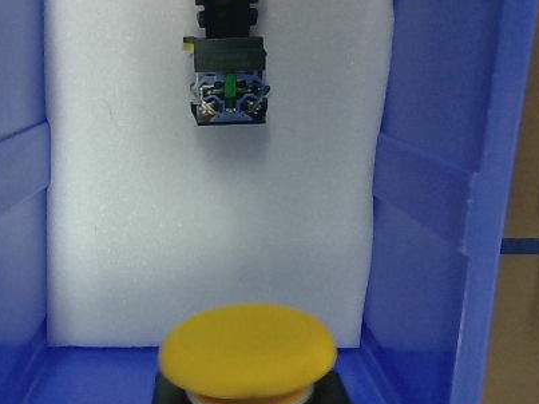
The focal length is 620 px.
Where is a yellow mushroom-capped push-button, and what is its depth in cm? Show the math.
Location: (238, 352)
Edges: (159, 356), (334, 347)
Span in pixels = √((334 - 159)² + (356 - 347)²) = 175 px
Real span ≈ 4.2 cm
Distance = focal length · real span / span in pixels = 620 · 4.2 / 175 = 14.9 cm
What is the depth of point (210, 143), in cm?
31.7
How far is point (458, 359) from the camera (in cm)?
23.5
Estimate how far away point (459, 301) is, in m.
0.23
